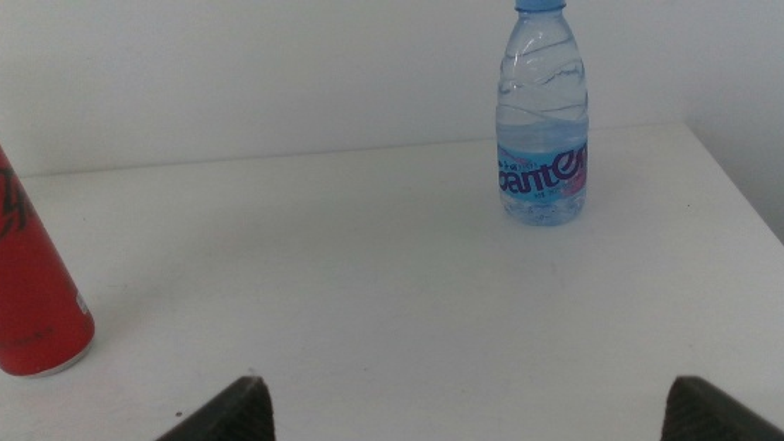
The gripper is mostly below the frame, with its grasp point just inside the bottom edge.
how far is the hand from the slim red soda can at (24,276) at the finger tips Answer: Roughly 327 mm
